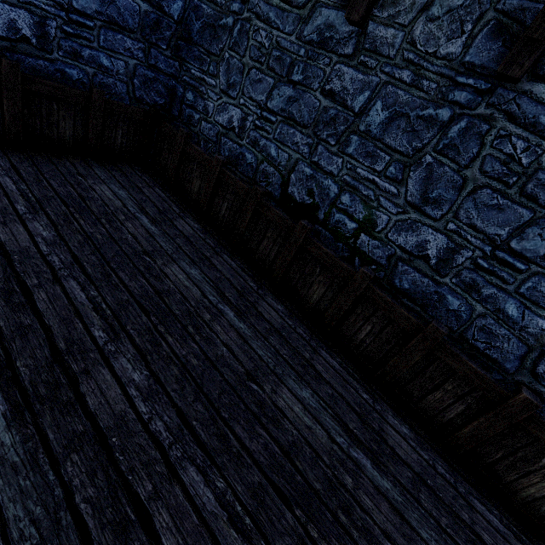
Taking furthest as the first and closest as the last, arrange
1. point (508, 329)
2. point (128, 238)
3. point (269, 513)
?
point (128, 238) → point (508, 329) → point (269, 513)

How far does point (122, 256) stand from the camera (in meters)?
3.19

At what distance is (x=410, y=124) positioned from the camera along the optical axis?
300cm

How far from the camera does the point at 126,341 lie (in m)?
2.38

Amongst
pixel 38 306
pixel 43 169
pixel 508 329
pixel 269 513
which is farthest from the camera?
pixel 43 169

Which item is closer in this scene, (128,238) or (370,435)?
(370,435)

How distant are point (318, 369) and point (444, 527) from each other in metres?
1.65

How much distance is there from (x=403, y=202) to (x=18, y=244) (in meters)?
4.09

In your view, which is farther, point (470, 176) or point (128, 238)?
point (128, 238)

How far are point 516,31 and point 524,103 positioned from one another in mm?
614

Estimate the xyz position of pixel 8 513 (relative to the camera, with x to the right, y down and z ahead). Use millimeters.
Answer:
(-1339, 1227, 1385)

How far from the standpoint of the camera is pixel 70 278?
265cm

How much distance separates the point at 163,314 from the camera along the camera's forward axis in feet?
9.17

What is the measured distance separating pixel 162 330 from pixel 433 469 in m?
3.06

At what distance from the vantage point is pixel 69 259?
111 inches

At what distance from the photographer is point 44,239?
2.88 meters

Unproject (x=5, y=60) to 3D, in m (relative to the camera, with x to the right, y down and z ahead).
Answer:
(-3.30, -2.63, 3.37)

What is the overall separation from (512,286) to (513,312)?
0.26 m

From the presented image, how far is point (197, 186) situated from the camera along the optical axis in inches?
189

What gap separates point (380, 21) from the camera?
300 cm

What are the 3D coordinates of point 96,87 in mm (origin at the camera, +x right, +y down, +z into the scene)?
(-2740, -2886, 4246)

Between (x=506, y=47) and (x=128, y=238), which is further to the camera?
(x=128, y=238)

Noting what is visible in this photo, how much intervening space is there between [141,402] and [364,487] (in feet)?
6.44
